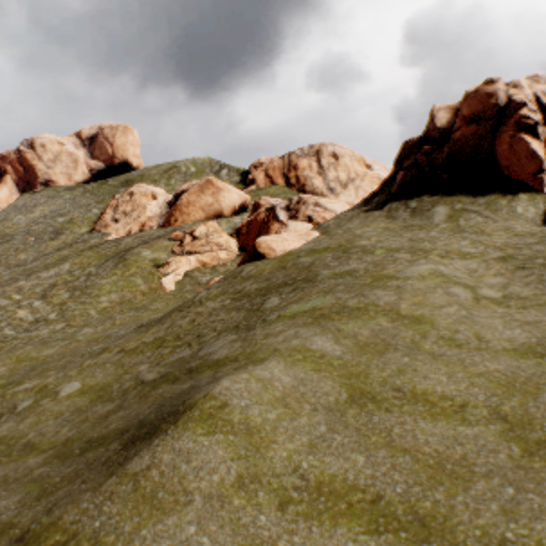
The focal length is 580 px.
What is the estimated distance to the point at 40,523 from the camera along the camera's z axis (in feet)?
28.6

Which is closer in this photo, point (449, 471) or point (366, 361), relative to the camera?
point (449, 471)

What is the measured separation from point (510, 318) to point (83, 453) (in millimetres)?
10371

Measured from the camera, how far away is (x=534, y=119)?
25.3 m

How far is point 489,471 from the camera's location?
8.66 meters

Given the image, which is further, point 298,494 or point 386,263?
point 386,263

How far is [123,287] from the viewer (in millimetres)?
42216

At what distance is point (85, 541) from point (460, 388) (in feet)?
23.3

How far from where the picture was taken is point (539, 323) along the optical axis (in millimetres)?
14118

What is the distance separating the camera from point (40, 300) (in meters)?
42.7

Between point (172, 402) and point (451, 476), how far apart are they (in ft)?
19.4

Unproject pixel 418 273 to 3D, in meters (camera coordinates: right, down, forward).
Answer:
(4.25, -0.01, 17.67)

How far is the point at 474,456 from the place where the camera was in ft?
29.8

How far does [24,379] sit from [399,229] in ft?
53.5

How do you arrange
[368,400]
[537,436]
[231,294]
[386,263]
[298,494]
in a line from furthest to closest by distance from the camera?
[231,294] → [386,263] → [368,400] → [537,436] → [298,494]

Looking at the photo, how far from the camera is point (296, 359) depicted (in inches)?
489

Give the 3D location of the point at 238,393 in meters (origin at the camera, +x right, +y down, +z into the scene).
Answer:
(-0.67, 2.23, 10.72)

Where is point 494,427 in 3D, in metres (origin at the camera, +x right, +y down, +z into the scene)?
(3.55, 2.51, 9.87)

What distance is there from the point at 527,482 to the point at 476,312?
7128 mm

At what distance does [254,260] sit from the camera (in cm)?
2568

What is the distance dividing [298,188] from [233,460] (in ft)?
233

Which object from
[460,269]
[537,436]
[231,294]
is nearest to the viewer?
[537,436]

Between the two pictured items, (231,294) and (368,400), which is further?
(231,294)
